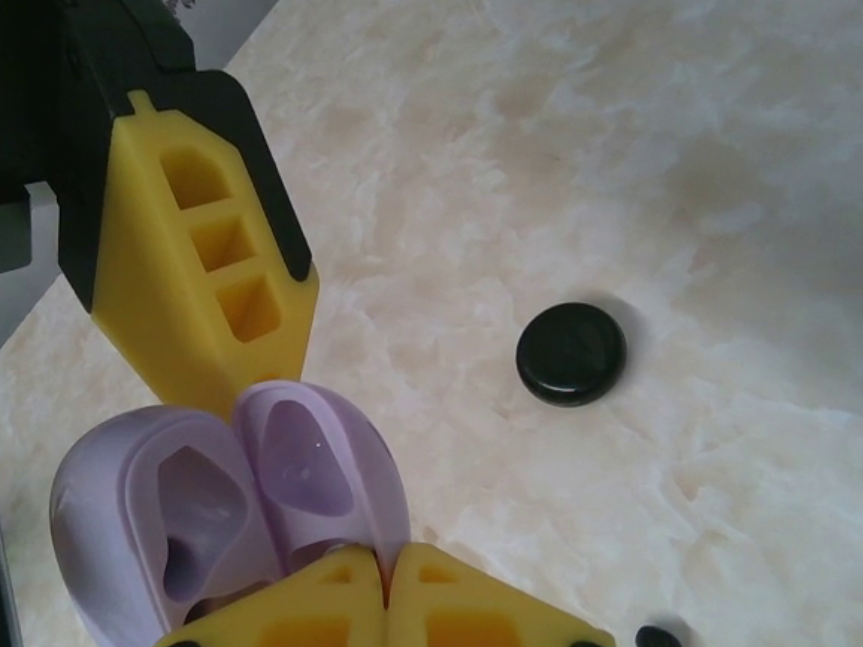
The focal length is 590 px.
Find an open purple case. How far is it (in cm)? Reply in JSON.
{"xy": [163, 529], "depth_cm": 7.8}
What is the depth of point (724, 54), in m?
0.30
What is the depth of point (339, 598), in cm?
7.4
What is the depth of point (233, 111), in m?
0.10
